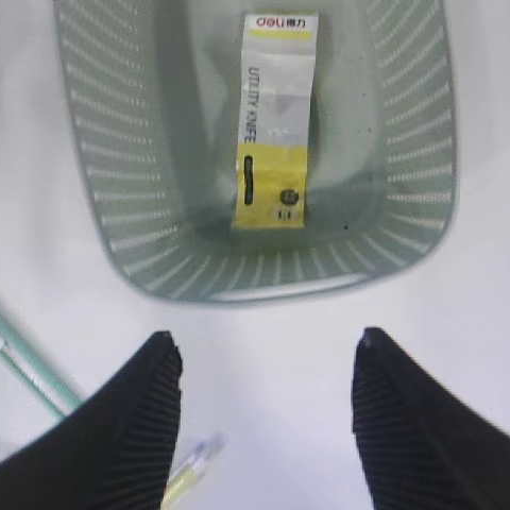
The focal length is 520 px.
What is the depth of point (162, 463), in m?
0.101
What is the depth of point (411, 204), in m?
0.254
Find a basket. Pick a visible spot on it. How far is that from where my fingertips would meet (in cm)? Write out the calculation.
Where the fingertips would meet: pixel (261, 345), depth: about 12.1 cm
Basket: pixel (152, 66), depth: about 29.8 cm
Ahead = object depth - fingertip depth = 29.8 - 12.1 = 17.7 cm
Right of the fingertips: about -6.4 cm
Down from the fingertips: about -12.2 cm
Straight-line distance = sqrt(ahead^2 + right^2 + down^2) = sqrt(17.7^2 + (-6.4)^2 + (-12.2)^2) = 22.4 cm
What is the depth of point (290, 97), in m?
0.272
